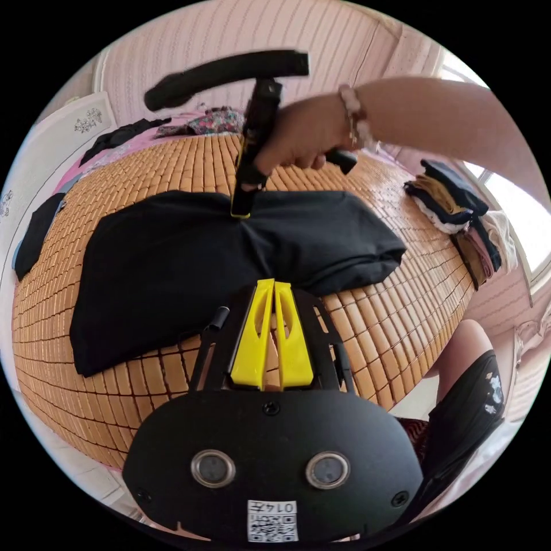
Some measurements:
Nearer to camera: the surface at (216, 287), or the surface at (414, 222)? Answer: the surface at (216, 287)
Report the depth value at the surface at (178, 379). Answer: about 154 millimetres
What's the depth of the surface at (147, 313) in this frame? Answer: about 168 millimetres
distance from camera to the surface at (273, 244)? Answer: about 248 millimetres
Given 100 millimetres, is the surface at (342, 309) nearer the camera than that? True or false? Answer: false
